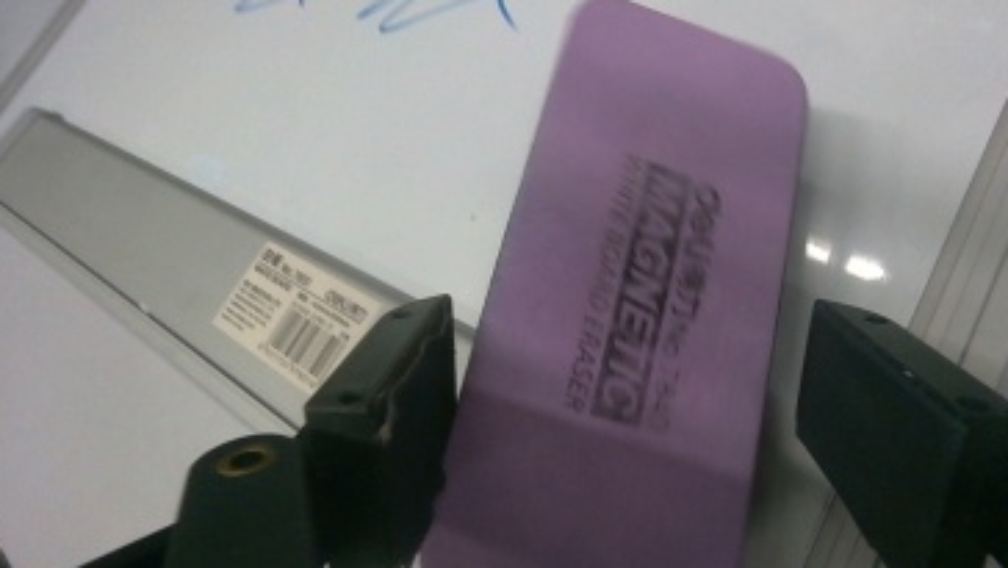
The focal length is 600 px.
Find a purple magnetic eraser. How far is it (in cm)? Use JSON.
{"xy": [585, 541], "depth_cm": 8.5}
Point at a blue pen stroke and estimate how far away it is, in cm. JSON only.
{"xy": [405, 9], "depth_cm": 21.7}
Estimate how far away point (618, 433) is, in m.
0.09
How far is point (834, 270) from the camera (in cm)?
13.0
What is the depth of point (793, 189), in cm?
10.5
